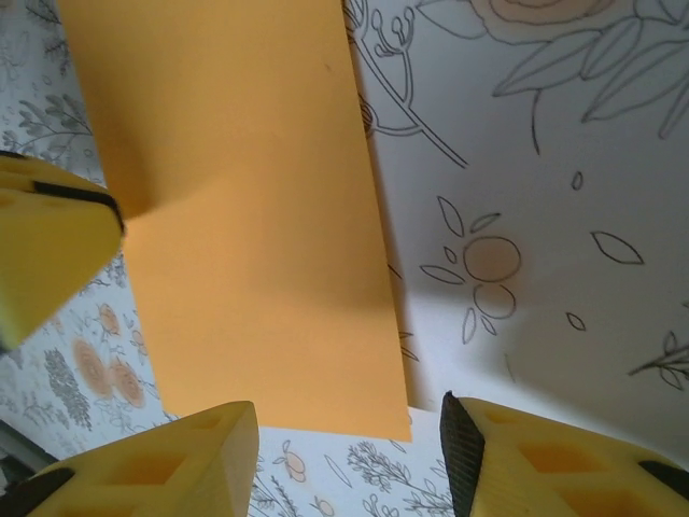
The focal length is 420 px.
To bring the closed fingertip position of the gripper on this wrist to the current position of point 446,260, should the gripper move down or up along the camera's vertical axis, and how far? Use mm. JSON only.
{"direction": "up", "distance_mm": 35}

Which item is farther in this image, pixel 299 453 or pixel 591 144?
pixel 299 453

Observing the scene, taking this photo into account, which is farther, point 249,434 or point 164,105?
point 164,105

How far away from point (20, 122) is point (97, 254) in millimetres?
145

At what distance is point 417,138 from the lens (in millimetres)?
96

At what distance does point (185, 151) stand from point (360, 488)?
0.420ft

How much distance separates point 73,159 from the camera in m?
0.19

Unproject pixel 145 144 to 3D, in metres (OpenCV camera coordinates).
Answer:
(-0.070, -0.039, 0.145)

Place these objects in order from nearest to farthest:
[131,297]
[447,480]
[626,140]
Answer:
[626,140] < [447,480] < [131,297]

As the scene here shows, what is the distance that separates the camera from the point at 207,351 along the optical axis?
16.3cm

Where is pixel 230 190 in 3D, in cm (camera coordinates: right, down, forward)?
(-3.6, -2.1, 13.0)

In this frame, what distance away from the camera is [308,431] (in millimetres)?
151

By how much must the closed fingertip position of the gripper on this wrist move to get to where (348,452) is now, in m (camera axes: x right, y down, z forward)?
(-0.001, 0.031, 0.049)

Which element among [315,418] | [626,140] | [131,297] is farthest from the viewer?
[131,297]

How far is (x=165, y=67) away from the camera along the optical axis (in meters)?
0.13

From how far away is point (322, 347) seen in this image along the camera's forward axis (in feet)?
0.43

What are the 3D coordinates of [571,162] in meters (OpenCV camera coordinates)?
(0.043, -0.018, 0.080)

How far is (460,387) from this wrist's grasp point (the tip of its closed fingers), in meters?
0.03

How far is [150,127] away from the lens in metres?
0.14

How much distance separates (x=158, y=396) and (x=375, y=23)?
198mm

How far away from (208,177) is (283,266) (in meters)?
0.04

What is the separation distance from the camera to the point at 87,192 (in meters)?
0.12

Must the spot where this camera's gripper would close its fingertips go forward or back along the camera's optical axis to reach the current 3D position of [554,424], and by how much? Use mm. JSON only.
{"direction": "back", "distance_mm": 19}

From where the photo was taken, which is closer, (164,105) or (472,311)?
(472,311)

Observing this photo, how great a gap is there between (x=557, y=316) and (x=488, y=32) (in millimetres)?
60

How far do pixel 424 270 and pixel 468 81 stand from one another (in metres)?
0.04

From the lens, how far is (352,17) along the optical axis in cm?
9.6
